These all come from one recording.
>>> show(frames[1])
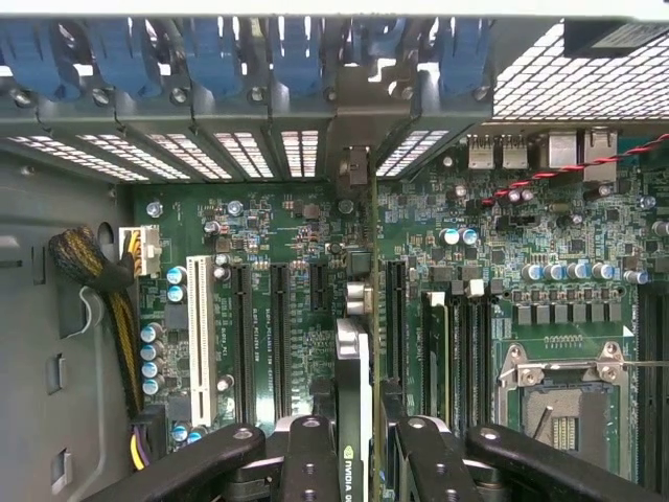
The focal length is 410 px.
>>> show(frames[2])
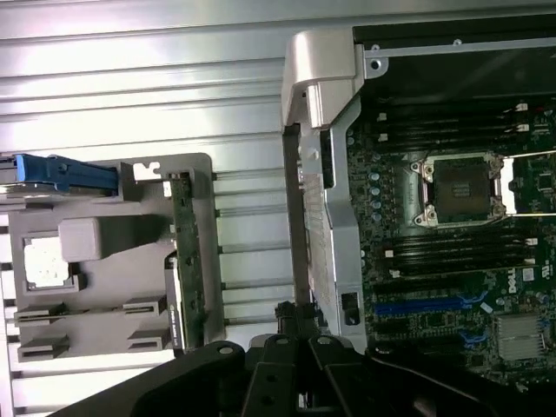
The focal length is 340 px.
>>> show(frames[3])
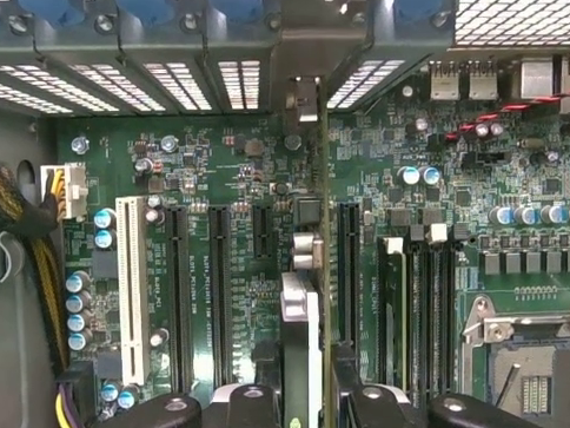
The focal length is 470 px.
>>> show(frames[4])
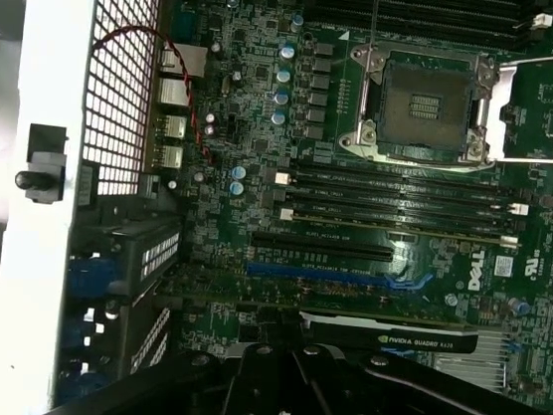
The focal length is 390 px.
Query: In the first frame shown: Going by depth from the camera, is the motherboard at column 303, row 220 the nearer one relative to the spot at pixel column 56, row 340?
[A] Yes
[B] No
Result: [B] No
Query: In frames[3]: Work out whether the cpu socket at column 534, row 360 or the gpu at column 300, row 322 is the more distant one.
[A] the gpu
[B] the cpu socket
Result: [B] the cpu socket
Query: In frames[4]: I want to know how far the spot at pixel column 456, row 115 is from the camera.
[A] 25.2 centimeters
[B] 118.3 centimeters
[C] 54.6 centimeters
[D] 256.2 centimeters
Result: [A] 25.2 centimeters
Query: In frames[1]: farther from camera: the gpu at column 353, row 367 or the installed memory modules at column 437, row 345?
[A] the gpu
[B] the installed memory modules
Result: [B] the installed memory modules
